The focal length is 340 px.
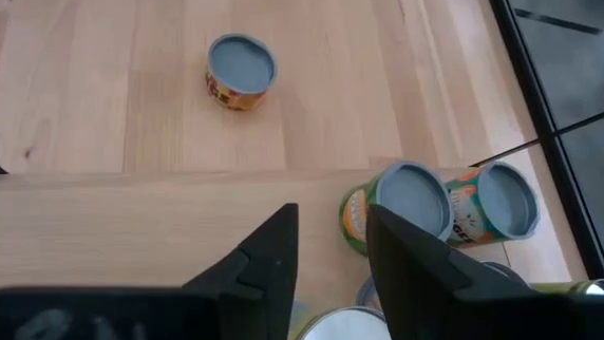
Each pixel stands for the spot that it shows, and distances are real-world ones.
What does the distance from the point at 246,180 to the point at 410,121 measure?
233mm

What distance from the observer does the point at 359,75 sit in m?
0.401

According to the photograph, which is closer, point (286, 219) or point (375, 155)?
point (286, 219)

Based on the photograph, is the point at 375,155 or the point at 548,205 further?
the point at 548,205

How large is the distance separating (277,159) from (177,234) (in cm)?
12.6

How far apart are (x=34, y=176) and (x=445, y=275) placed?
24.2 cm

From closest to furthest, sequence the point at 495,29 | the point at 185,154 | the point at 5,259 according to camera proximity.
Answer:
the point at 5,259
the point at 185,154
the point at 495,29

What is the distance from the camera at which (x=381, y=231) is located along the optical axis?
90 millimetres

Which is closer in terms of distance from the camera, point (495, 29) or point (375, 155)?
point (375, 155)

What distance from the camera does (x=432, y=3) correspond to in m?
0.502

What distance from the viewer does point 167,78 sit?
1.030ft

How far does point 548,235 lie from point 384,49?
1.014ft

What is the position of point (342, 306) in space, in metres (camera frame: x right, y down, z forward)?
(0.029, 0.099, 0.249)

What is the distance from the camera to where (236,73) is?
311 mm

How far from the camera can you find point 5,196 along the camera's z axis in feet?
0.659

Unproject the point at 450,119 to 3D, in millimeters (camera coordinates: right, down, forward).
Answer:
(187, -63, 431)

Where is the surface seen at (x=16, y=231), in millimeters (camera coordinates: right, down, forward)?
(-166, 36, 197)

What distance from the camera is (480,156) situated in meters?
0.428

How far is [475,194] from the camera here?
0.867ft

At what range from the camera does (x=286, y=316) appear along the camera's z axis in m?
0.082

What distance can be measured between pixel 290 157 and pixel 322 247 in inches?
4.08

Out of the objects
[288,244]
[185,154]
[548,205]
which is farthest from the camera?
[548,205]
